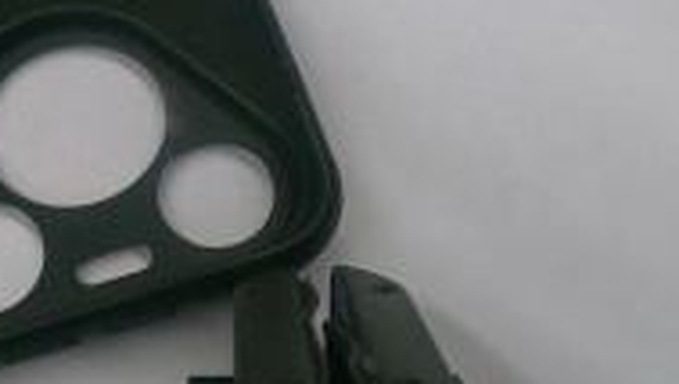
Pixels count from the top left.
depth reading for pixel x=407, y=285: 12 cm
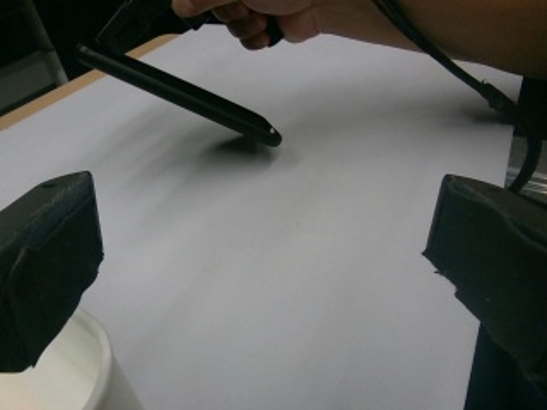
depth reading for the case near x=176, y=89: 29 cm
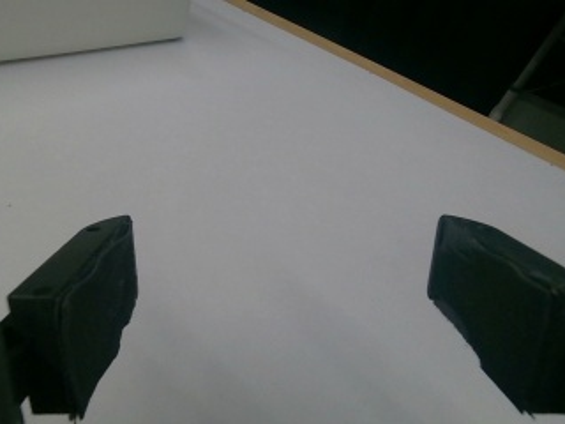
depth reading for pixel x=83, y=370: 7 cm
